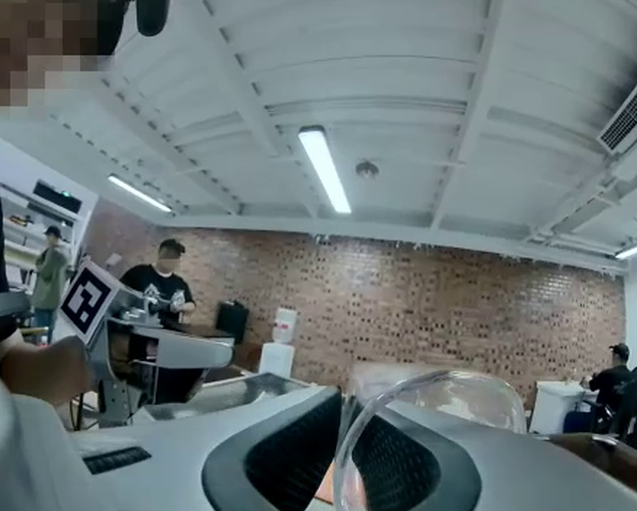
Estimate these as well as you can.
* **lens-to-pixel (364, 107) distance:** 251 cm
* **lens-to-pixel (373, 347) distance:** 421 cm
* **lens-to-pixel (416, 108) distance:** 232 cm
* **lens-to-pixel (371, 344) distance:** 424 cm
